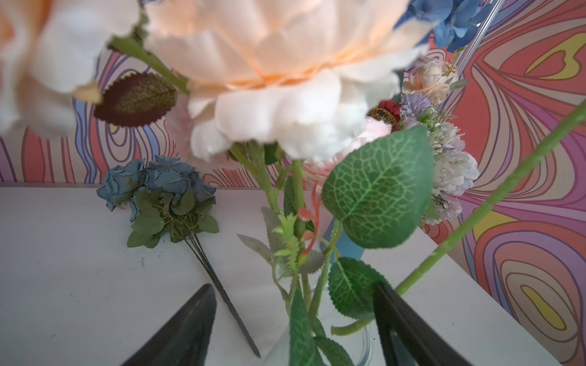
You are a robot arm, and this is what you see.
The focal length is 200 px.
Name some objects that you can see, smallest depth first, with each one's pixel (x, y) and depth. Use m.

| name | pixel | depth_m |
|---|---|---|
| white artificial flower | [304, 76] | 0.049 |
| blue hydrangea flower | [461, 27] | 0.237 |
| white artificial flower | [456, 172] | 0.290 |
| white artificial flower | [444, 136] | 0.311 |
| purple artificial flower | [414, 104] | 0.342 |
| peach artificial flower | [428, 79] | 0.355 |
| blue hydrangea flower | [120, 182] | 0.368 |
| blue artificial flower bouquet | [166, 194] | 0.404 |

